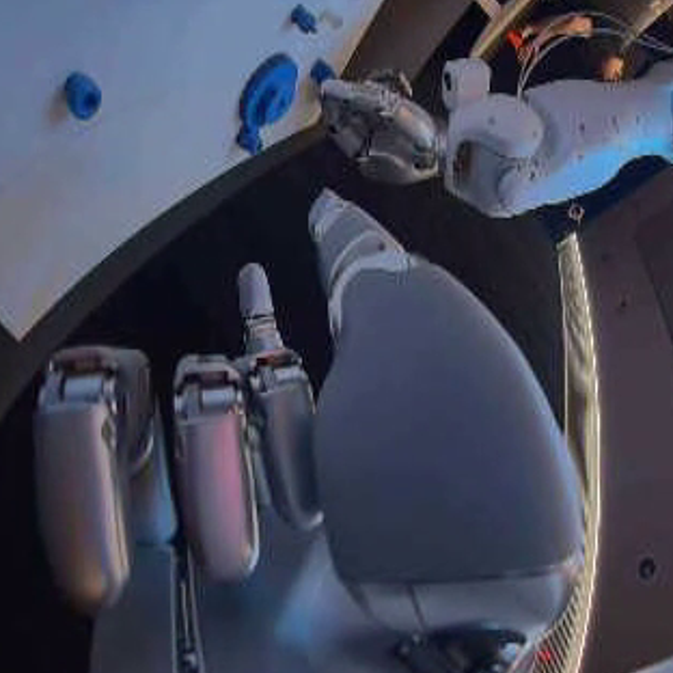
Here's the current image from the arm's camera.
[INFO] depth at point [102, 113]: 104mm
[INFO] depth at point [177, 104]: 149mm
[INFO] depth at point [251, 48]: 164mm
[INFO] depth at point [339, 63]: 285mm
